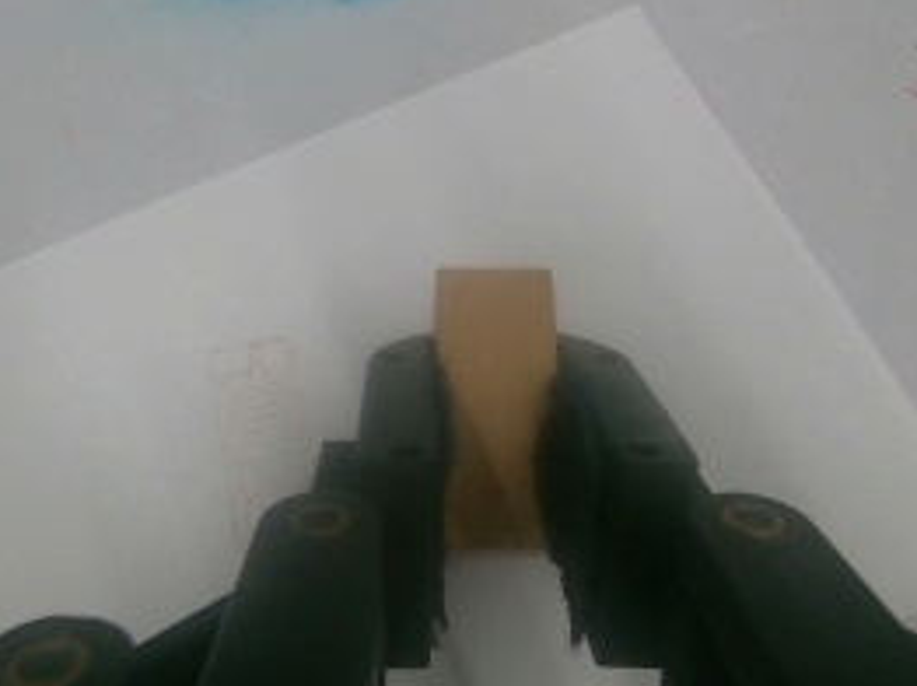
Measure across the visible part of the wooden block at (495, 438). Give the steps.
Actual size ≈ 3.5 cm
Endpoints: (495, 271), (495, 547)
Size in pixels = 547 − 271 = 276 px
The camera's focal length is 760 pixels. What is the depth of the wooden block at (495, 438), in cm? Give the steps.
Distance = focal length × actual size / size in pixels = 760 × 3.5 / 276 = 9.6 cm
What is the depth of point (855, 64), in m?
0.138
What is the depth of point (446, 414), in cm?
9.4
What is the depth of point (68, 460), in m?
0.111
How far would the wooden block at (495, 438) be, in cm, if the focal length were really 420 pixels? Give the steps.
Distance = focal length × actual size / size in pixels = 420 × 3.5 / 276 = 5.3 cm
